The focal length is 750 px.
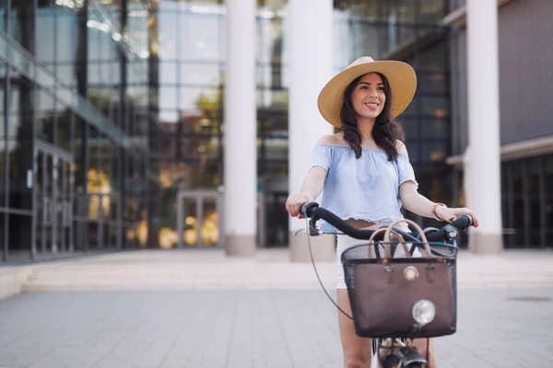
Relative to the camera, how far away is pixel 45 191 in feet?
59.3

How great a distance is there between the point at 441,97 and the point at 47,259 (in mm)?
19511

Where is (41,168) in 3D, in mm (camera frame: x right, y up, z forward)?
(-5540, 359, 17828)

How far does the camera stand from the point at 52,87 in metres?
18.8

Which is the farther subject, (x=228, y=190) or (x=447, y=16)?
(x=447, y=16)

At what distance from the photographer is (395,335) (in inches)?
107

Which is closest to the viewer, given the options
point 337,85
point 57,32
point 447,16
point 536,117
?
point 337,85

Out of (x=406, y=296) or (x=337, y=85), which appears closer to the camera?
(x=406, y=296)

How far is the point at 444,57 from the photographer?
32062mm

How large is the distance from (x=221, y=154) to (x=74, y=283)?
1777 centimetres

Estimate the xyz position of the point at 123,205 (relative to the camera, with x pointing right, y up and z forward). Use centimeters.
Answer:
(-568, -81, 2809)

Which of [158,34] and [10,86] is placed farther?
[158,34]

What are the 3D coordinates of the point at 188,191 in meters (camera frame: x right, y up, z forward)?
(-3.72, -0.33, 31.88)

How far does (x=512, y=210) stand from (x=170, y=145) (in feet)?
47.6

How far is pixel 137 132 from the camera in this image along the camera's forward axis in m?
30.5

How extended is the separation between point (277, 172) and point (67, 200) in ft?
41.7

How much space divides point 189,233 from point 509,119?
13773 millimetres

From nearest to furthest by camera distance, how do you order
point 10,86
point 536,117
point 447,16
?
1. point 10,86
2. point 536,117
3. point 447,16

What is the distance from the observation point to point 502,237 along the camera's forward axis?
31.2 metres

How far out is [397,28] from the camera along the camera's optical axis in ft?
105

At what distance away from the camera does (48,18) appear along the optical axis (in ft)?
61.7

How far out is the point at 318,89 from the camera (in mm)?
17625

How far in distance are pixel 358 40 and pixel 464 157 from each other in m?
7.54
